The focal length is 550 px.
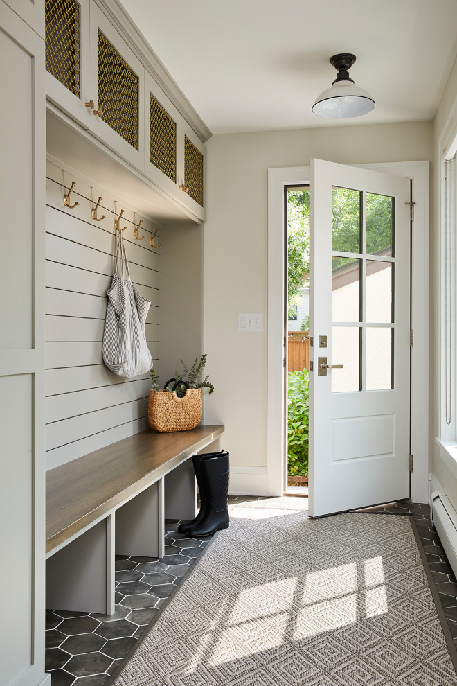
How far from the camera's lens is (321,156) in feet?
12.1

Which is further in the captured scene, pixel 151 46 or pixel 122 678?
pixel 151 46

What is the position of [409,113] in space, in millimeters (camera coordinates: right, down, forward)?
(1132, -1435, 3453)

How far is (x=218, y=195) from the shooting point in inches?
150

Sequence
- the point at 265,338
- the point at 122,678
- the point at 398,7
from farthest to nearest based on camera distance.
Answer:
the point at 265,338, the point at 398,7, the point at 122,678

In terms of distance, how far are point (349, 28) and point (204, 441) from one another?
2244mm

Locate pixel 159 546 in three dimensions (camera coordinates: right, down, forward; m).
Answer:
(-0.33, 0.97, 2.63)

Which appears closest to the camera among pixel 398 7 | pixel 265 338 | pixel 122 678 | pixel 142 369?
pixel 122 678

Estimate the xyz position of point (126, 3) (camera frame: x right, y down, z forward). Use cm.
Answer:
(-42, -141, 230)

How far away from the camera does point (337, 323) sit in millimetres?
3285

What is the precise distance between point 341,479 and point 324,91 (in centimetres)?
217

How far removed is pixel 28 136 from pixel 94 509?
120cm

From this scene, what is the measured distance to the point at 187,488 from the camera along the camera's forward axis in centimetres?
320

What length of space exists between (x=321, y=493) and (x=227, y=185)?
2.12 m

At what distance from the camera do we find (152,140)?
276 cm

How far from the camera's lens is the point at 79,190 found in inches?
102

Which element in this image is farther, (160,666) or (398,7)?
(398,7)

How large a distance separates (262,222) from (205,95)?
90 cm

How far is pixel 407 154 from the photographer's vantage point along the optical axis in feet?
11.8

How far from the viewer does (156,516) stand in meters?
2.62

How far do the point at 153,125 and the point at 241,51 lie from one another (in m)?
0.56

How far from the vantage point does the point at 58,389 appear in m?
2.41

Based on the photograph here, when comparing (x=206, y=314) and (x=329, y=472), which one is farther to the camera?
(x=206, y=314)
